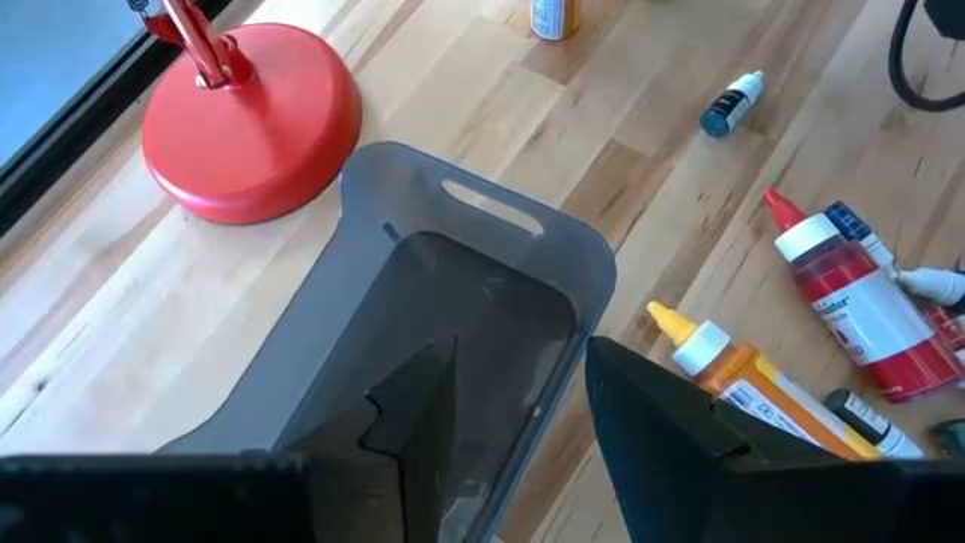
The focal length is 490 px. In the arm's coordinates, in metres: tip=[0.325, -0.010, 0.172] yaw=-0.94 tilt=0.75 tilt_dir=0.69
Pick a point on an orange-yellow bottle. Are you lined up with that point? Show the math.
Orange-yellow bottle: at (729, 368)
Where the gripper would land, going straight down: (524, 430)
Offset right in the image ~ 0.098 m
Offset up in the image ~ 0.024 m
Image right, in the arm's axes = (cos(yaw), sin(yaw)) = (cos(-0.94), sin(-0.94)) = (0.590, -0.808)
Image up, in the arm's axes = (-sin(yaw), cos(yaw)) = (0.808, 0.590)
Move = offset right * image right + offset up * image up = 0.098 * (0.590, -0.808) + 0.024 * (0.808, 0.590) = (0.077, -0.065) m
Target = tip + move = (0.325, -0.010) + (0.077, -0.065) = (0.402, -0.075) m
Length of the move = sqrt(0.077**2 + (-0.065)**2) = 0.101 m
Lined up (within 0.02 m)? 0.101 >= 0.02, so no
